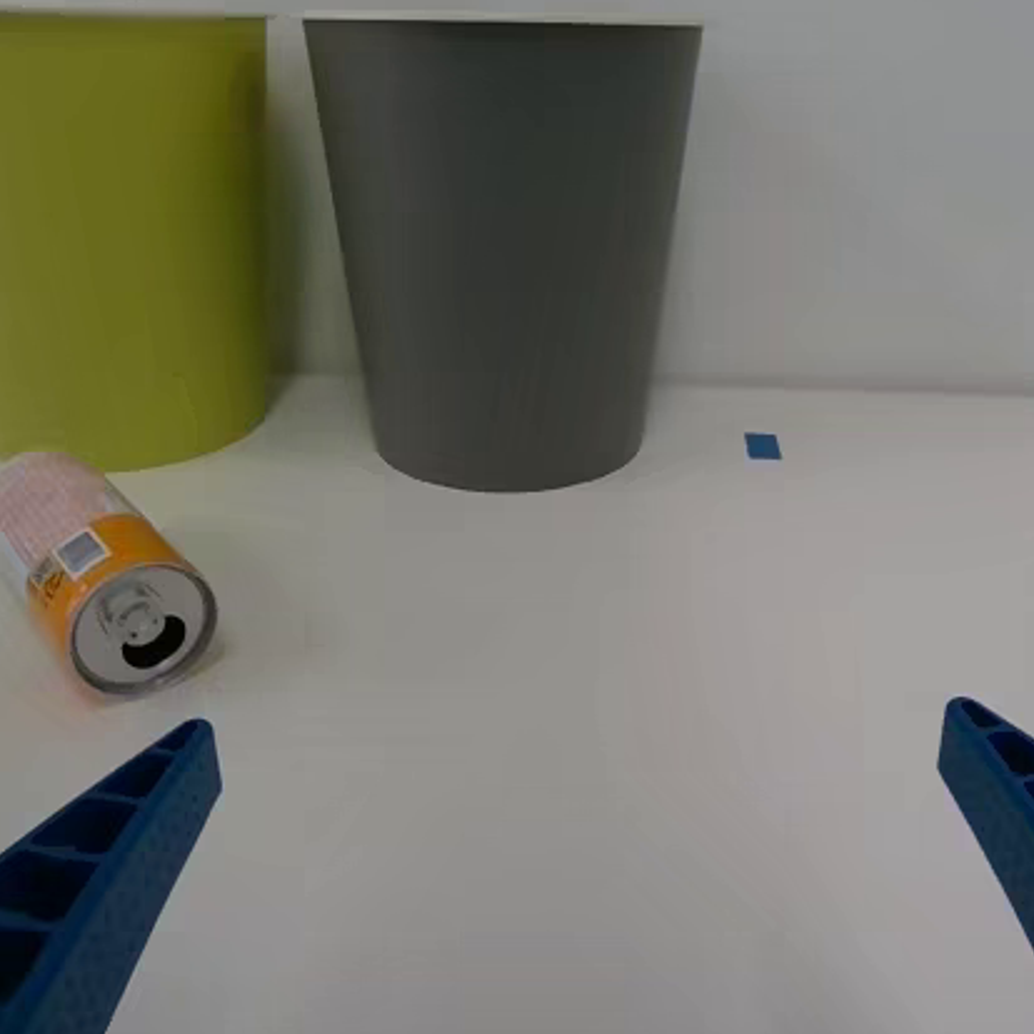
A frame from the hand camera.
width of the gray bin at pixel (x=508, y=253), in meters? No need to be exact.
About 0.17 m
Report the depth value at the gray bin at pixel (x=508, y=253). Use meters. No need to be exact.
About 0.45 m
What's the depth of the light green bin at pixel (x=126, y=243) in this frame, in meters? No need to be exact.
About 0.47 m
